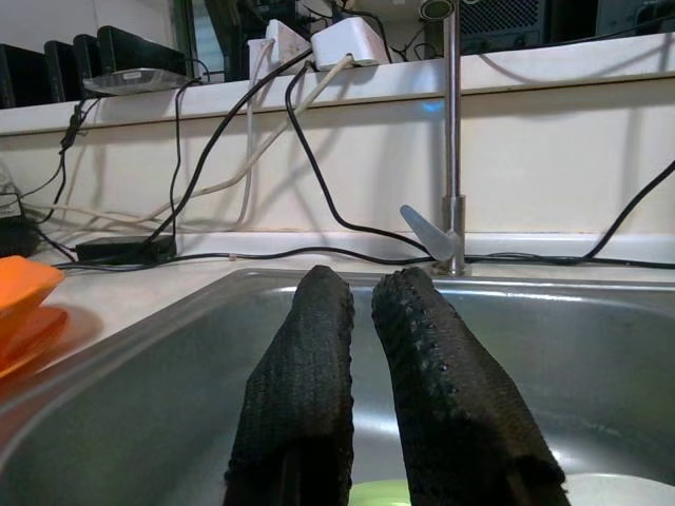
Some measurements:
Tell me how far into the scene point [599, 484] sits, measured from the camera. Answer in a sentence. Answer: The camera is 340 millimeters from point [599, 484].
Tell me the distance between point [264, 275] and point [270, 391]. Tell me briefly. Answer: Looks like 451 millimeters.
In this picture, how far from the camera is point [138, 307]? Tell me briefly. Answer: 427 millimeters, roughly.
